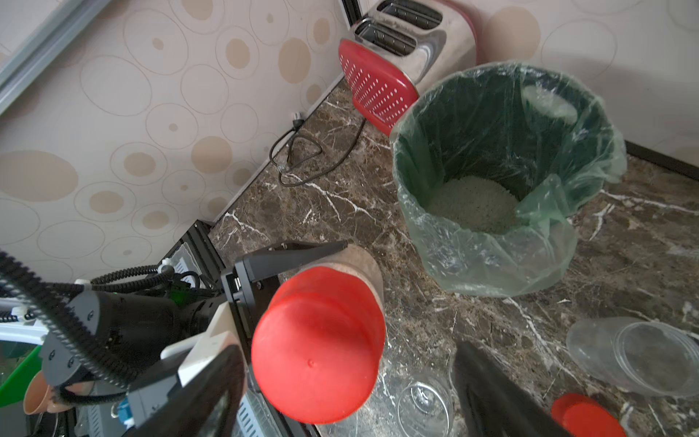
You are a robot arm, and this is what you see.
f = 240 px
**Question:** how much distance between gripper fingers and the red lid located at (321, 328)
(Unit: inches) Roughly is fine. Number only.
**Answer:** 1

